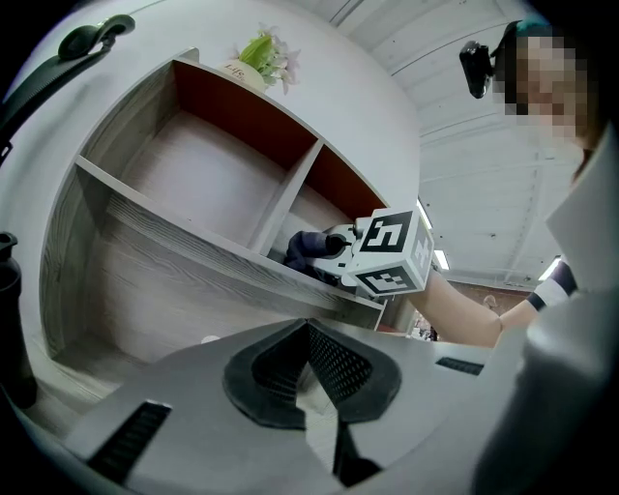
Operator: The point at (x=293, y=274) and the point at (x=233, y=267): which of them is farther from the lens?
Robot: the point at (x=233, y=267)
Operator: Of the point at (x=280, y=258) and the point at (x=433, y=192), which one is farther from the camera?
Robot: the point at (x=433, y=192)
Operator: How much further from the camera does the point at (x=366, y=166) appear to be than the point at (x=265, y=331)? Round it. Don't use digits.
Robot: thirty-seven centimetres
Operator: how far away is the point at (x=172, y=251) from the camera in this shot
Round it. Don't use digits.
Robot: twenty-one centimetres
